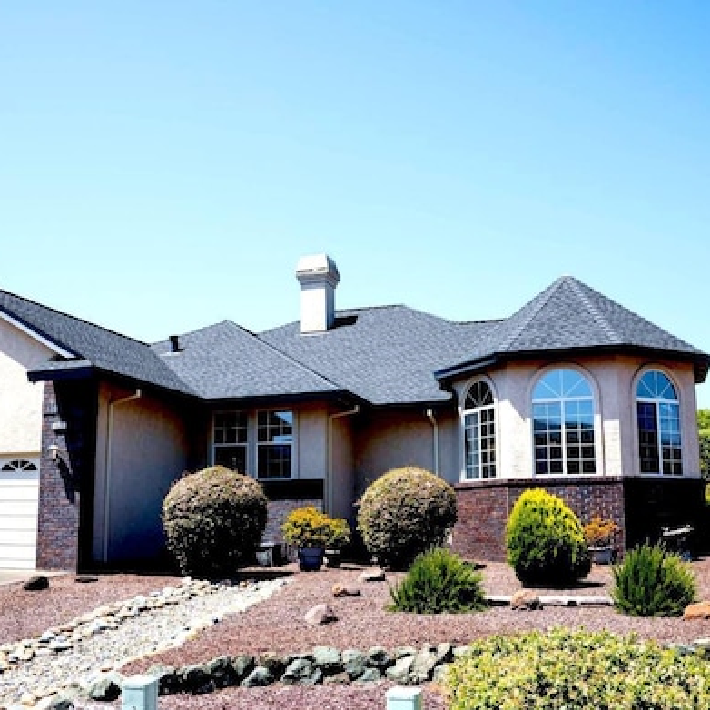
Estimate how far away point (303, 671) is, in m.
7.371
